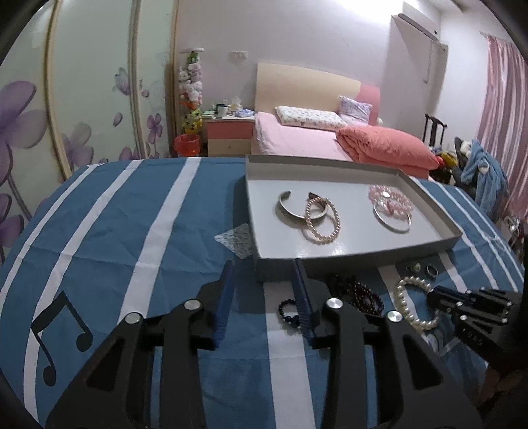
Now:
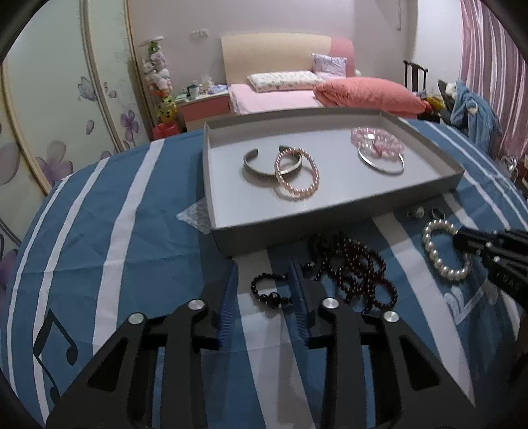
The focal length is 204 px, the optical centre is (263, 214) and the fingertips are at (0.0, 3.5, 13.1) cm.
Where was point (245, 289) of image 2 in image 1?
[272, 310]
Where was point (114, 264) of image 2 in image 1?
[147, 267]
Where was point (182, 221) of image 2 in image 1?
[220, 243]
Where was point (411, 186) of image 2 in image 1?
[413, 245]
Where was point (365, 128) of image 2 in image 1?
[382, 186]
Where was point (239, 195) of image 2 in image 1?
[274, 231]
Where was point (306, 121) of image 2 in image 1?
[332, 172]
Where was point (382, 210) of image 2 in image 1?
[387, 262]
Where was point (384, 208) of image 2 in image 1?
[388, 260]
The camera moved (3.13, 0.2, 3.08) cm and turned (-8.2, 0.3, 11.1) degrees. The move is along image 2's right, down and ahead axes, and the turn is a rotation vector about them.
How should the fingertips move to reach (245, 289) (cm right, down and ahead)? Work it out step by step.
Same point in image 1: (272, 310)
Lens distortion: too large to triangulate
Estimated depth ≈ 12.8 cm
Right of the camera ≈ -1.1 cm
Down from the camera ≈ 5.0 cm
From the fingertips = (right, down, depth) - fingertips = (-1.1, 5.0, 12.8) - (0.0, 3.5, 13.1) = (-1.1, 1.5, -0.3) cm
Between the fingers? maybe
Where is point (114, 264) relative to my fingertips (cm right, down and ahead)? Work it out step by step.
Same point in image 1: (147, 267)
Lens distortion: too large to triangulate
Estimated depth ≈ 14.1 cm
Right of the camera ≈ -13.1 cm
Down from the camera ≈ 4.5 cm
From the fingertips = (right, down, depth) - fingertips = (-13.1, 4.5, 14.1) - (0.0, 3.5, 13.1) = (-13.1, 1.0, 1.0) cm
Between the fingers? no
